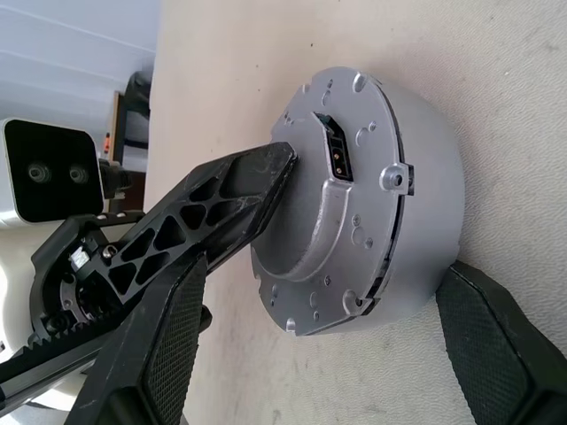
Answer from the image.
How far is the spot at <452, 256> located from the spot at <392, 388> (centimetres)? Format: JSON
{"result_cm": 5.6}
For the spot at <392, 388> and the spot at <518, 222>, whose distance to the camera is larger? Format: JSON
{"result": "spot at <392, 388>"}
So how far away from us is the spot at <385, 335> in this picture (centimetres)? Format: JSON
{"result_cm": 12.4}
